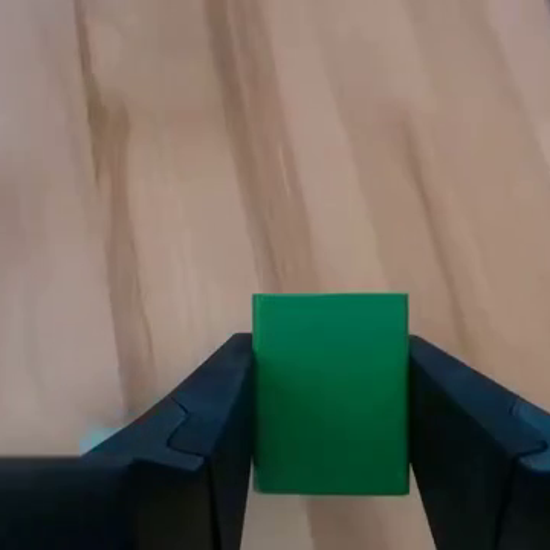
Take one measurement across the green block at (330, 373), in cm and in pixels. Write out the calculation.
Real span ≈ 3.7 cm
Endpoints: (330, 294), (330, 494)
Span in pixels = 494 - 294 = 200 px
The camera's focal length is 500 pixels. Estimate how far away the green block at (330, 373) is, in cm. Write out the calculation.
Depth = focal length × real span / span in pixels = 500 × 3.7 / 200 = 9.2 cm
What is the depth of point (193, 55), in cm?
18.4
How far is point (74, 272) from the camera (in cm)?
15.0
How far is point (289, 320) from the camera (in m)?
0.092
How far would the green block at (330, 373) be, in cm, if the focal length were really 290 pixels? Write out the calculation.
Depth = focal length × real span / span in pixels = 290 × 3.7 / 200 = 5.4 cm
